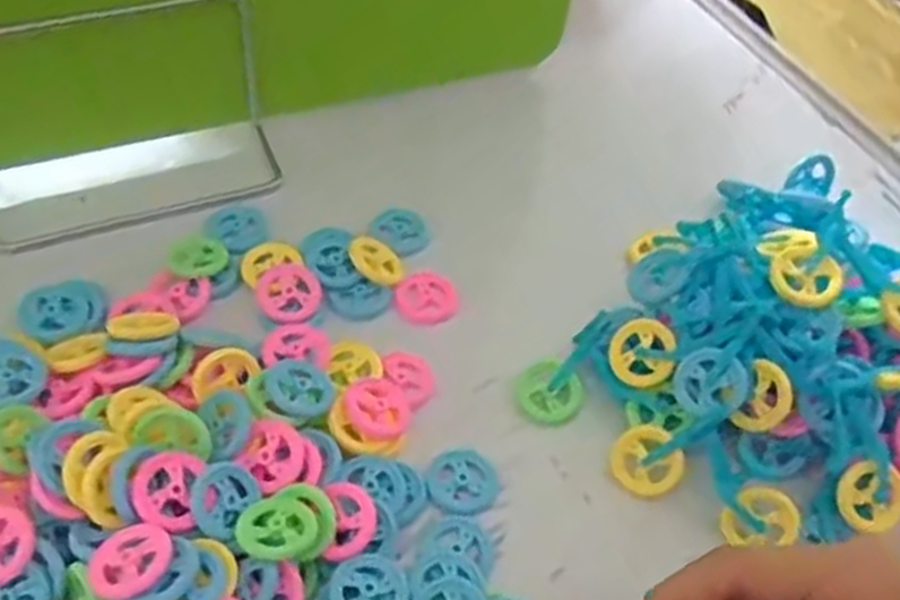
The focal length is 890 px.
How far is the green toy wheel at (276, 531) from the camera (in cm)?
33.3
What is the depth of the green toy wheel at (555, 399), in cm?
40.6
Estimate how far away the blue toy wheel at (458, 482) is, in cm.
37.8
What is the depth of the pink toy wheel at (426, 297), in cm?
43.8
